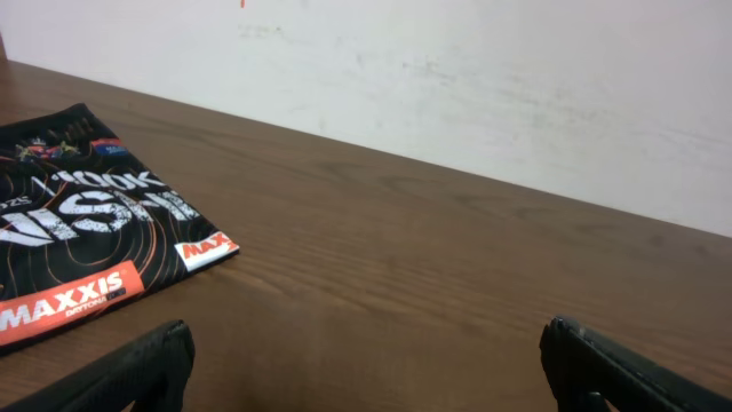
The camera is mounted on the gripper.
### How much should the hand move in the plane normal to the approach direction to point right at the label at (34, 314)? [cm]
It's 20.8 centimetres to the left and 8.9 centimetres down.

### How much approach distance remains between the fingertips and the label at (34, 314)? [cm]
10.5 centimetres more.

